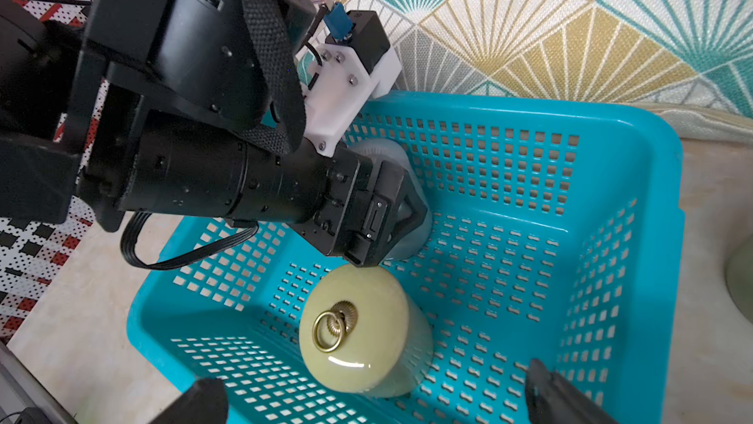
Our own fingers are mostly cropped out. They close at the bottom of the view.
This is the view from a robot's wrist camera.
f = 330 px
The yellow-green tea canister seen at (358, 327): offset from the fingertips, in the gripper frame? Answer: Left by 11 mm / down by 68 mm / forward by 99 mm.
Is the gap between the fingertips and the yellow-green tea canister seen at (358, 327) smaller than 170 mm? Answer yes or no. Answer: Yes.
